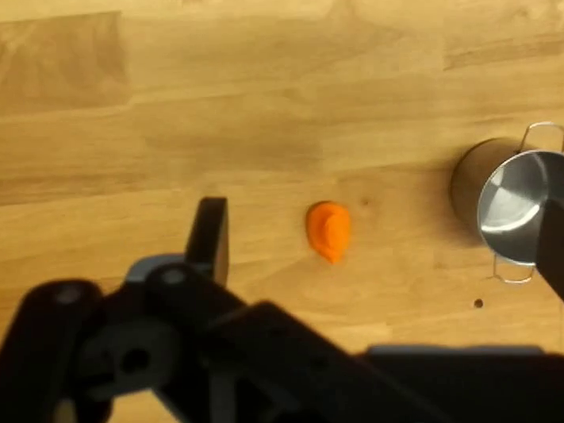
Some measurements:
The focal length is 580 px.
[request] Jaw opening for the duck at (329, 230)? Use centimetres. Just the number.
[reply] 3.9
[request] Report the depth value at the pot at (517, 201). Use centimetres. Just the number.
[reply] 52.2
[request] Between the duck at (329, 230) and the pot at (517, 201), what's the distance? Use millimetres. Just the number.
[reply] 173
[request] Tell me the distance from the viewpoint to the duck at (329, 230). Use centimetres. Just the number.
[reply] 50.4
